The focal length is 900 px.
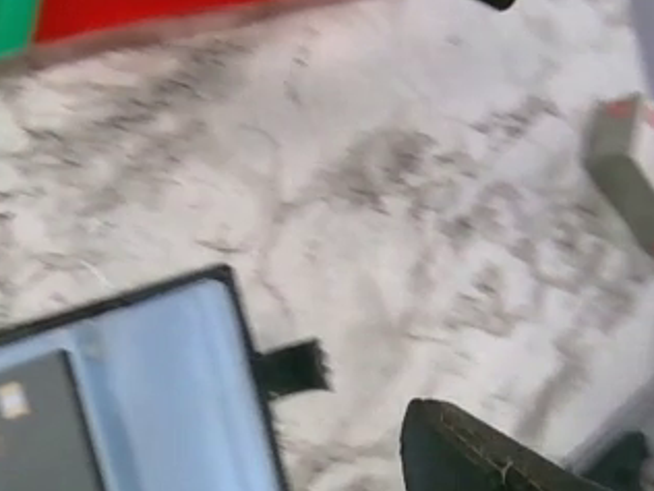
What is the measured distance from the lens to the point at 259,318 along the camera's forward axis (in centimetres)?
38.4

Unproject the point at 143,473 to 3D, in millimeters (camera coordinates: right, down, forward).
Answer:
(-67, 83, 316)

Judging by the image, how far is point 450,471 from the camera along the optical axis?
127 mm

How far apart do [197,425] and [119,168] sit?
4.06 inches

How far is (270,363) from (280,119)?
0.11m

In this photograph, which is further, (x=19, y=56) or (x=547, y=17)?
(x=547, y=17)

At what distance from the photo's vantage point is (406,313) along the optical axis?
18.21 inches

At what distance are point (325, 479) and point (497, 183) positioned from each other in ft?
0.73

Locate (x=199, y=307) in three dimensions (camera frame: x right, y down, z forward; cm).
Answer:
(-5.1, 2.5, 34.9)

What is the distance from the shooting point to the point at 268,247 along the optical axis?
395 millimetres

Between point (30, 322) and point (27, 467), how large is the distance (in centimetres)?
4.9

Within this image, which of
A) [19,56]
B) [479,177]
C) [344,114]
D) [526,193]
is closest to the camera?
[19,56]

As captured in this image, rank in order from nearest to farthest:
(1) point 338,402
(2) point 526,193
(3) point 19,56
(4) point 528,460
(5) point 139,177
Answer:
1. (4) point 528,460
2. (3) point 19,56
3. (5) point 139,177
4. (1) point 338,402
5. (2) point 526,193

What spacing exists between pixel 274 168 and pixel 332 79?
0.07 m

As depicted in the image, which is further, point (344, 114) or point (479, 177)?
point (479, 177)

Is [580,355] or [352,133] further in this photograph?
[580,355]

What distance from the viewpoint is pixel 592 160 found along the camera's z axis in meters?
0.63

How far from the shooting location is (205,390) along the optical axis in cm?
34.4

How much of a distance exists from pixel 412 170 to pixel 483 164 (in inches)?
2.70

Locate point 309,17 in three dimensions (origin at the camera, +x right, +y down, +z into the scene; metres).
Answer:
(-0.010, -0.108, 0.439)

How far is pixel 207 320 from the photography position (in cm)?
35.2

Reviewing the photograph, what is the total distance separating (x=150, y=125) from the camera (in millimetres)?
354

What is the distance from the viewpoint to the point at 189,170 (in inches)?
14.42
